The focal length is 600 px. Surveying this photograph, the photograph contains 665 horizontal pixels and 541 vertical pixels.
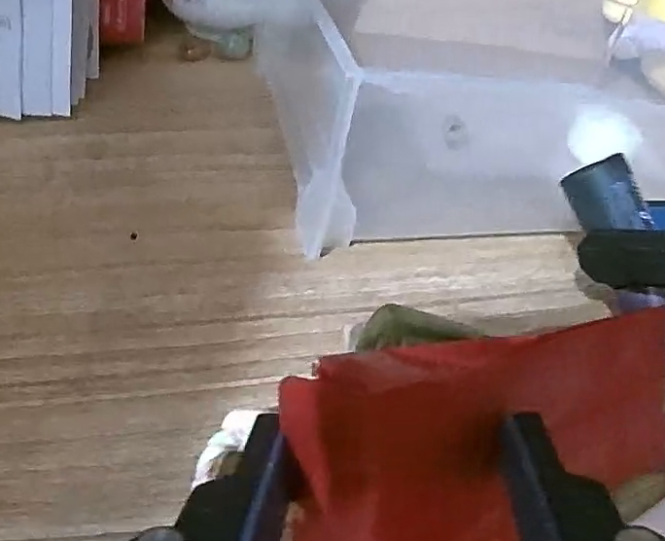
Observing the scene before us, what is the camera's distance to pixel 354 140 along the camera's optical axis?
0.190 metres

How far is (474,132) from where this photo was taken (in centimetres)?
20.3

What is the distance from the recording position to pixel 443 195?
0.737ft

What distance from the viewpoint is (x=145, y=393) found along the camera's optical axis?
0.570ft

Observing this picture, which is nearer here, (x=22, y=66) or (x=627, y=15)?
(x=22, y=66)

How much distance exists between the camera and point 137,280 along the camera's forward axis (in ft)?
0.672

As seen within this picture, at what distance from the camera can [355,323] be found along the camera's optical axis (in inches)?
8.17

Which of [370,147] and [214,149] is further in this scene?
[214,149]

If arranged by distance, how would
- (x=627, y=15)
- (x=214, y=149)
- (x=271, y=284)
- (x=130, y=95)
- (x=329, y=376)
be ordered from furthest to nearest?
(x=627, y=15)
(x=130, y=95)
(x=214, y=149)
(x=271, y=284)
(x=329, y=376)

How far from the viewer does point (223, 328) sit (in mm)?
196

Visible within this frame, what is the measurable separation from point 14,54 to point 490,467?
25.7cm

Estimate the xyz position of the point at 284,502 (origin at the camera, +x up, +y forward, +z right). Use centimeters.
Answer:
(-4.0, 9.9, -0.9)

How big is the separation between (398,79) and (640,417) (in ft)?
0.410

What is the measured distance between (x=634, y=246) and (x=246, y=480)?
0.469 feet

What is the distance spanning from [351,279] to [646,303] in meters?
0.107

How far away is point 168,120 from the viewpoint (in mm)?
278

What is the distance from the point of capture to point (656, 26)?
367 mm

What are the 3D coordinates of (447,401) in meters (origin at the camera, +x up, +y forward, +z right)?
(-0.024, 0.106, 0.021)

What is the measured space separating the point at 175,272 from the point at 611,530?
0.171 meters

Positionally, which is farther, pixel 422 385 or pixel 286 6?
pixel 286 6

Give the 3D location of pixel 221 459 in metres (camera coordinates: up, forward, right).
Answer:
(-0.050, 0.152, -0.030)

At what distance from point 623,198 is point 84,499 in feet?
0.634

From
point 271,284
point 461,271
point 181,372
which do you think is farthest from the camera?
point 461,271
